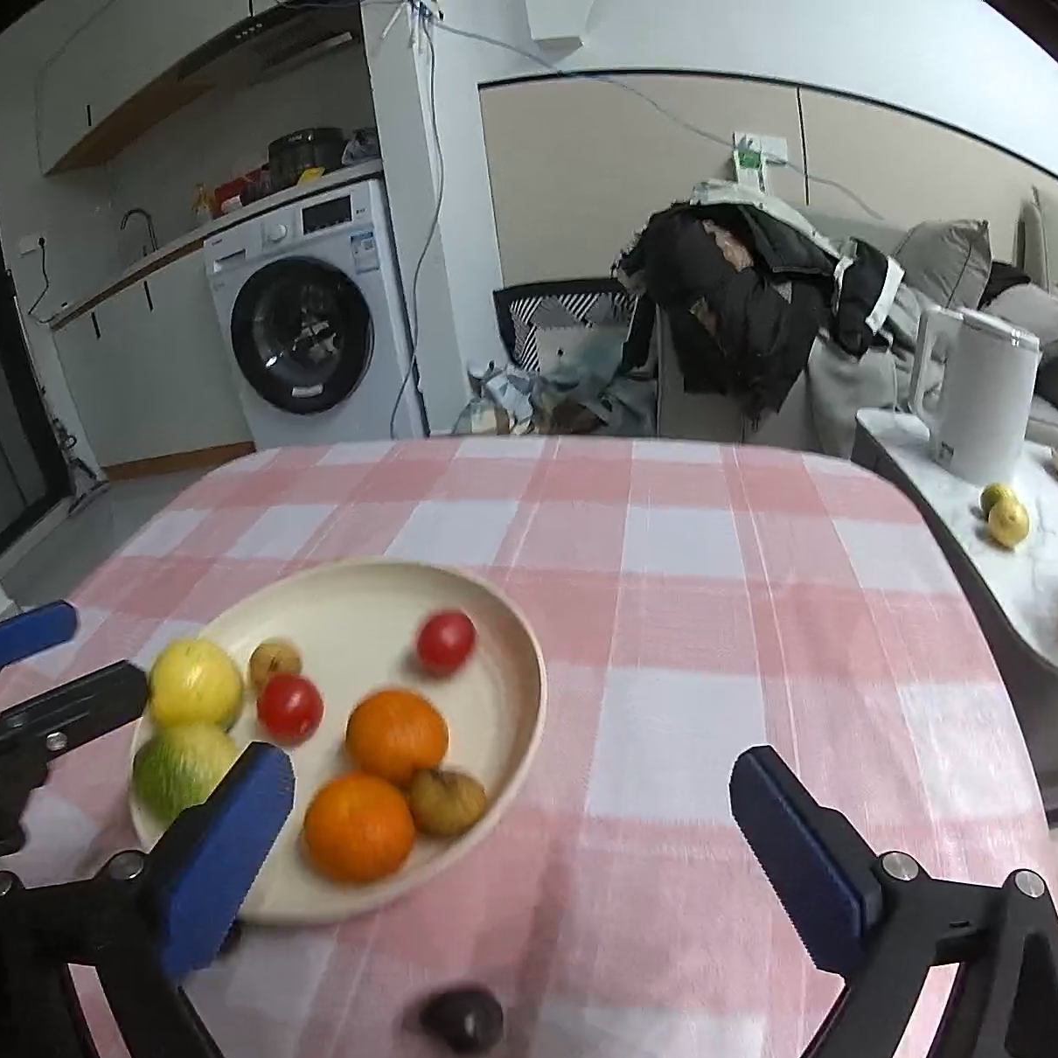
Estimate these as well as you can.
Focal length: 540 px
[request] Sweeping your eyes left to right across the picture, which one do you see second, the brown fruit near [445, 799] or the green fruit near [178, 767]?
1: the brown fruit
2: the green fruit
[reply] 1: the brown fruit
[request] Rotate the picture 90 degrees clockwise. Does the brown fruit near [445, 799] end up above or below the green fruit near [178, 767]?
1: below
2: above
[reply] 1: below
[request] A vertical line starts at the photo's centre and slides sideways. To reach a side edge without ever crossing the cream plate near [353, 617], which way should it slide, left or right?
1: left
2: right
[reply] 2: right
